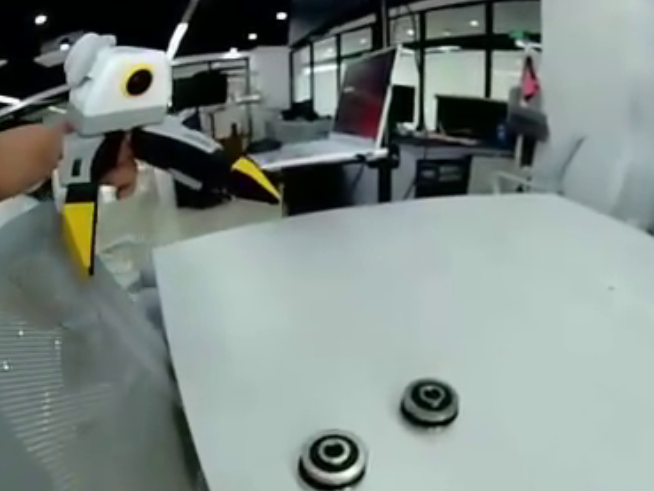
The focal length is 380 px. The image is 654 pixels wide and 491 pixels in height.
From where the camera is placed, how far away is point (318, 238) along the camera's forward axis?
1.929ft

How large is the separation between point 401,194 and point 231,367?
1.765m

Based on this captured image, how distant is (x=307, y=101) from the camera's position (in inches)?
178.96

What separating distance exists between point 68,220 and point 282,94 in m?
4.808

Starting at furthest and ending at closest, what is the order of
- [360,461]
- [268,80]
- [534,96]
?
[268,80] > [534,96] > [360,461]

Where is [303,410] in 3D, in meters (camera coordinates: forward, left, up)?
(0.259, 0.018, -0.122)

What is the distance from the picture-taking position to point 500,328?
14.03 inches

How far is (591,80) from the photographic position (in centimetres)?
136.6

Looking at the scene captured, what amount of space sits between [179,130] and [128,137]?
0.152ft

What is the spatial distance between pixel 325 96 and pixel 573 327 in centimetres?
467.8

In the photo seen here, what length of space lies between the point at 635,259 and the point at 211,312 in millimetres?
786

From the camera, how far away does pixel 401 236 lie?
1.953 ft

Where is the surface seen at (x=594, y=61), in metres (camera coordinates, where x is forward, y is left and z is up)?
(1.318, -1.240, 0.986)

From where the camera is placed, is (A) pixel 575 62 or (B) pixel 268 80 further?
(B) pixel 268 80

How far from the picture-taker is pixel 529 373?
290 mm

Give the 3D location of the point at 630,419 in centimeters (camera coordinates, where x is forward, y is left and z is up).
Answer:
(22.4, -27.0, -13.7)

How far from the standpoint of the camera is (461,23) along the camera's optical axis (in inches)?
114.47

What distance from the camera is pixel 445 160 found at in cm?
196.7

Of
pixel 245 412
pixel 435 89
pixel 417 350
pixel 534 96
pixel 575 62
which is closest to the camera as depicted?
pixel 245 412

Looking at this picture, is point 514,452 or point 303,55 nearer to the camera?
point 514,452

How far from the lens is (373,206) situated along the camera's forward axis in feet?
2.470

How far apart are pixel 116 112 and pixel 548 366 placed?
422 millimetres
